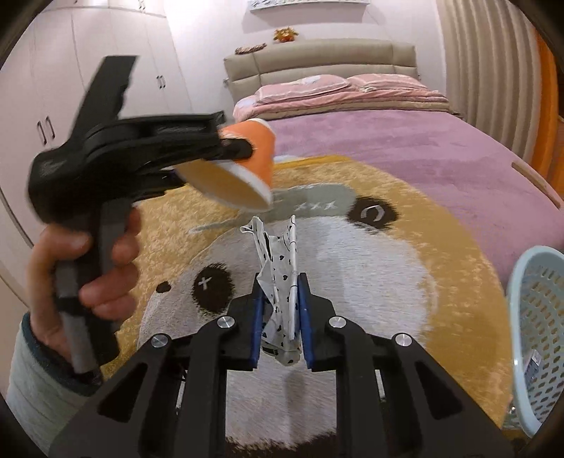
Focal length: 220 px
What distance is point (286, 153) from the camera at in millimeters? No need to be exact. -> Depth: 852mm.
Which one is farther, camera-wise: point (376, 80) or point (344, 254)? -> Farther: point (376, 80)
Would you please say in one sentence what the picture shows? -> A hand holds a black handheld device near an orange and white object, above a patterned surface in a bedroom, with black gripper fingers at the bottom around a white piece with dark markings.
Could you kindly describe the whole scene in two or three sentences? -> A bed with a mauve cover and pink pillows stands at the back of the room, with pale cupboards on the left and curtains on the right. In front of it is a surface patterned in golden brown, grey and black, with part of a pale basket with holes at the right edge. A hand on the left grips a black device by an orange and white object, while black gripper fingers reach in from the bottom around a white item with dark markings.
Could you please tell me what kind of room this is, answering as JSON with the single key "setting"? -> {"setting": "bedroom"}
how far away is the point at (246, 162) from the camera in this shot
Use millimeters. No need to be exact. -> It's 179mm away.
